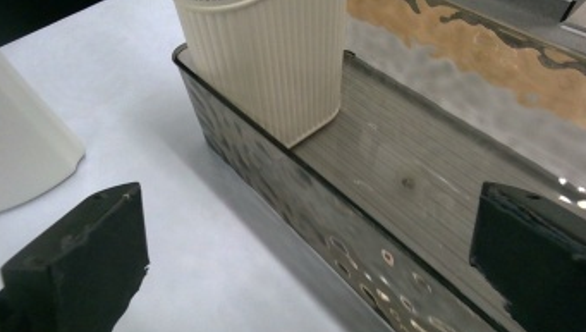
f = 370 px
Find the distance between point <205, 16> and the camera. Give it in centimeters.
16.9 centimeters

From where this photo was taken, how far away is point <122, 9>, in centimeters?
39.8 centimeters

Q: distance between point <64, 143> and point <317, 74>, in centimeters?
17.9 centimeters

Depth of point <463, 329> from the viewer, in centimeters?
13.2 centimeters

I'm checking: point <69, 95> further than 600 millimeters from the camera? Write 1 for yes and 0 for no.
0

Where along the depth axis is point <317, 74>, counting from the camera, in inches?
9.1 inches

